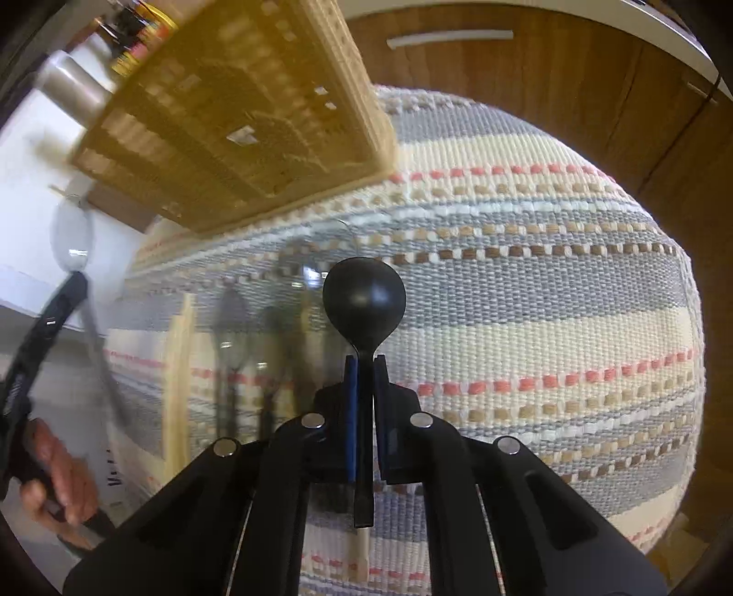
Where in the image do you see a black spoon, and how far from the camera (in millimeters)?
[363, 298], 122 millimeters

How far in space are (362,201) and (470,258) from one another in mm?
77

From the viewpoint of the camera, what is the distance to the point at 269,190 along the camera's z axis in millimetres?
167

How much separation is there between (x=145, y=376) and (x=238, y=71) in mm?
269

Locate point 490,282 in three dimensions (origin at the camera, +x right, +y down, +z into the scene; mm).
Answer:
(65, -9, 138)

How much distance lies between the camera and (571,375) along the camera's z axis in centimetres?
11.3

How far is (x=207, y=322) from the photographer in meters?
0.19

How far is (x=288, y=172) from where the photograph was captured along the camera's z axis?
6.02 inches

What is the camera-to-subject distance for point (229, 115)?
0.10 m

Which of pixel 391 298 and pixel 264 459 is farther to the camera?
pixel 391 298

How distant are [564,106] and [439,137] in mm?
314

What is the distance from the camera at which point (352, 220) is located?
171mm

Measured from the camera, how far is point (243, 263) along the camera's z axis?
0.19 m

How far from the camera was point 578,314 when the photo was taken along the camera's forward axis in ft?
0.39

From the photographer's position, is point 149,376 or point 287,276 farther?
point 149,376

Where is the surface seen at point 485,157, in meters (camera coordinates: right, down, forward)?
(0.077, -0.090, 0.153)

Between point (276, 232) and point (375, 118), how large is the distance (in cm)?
10.3

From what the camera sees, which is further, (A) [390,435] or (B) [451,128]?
(B) [451,128]
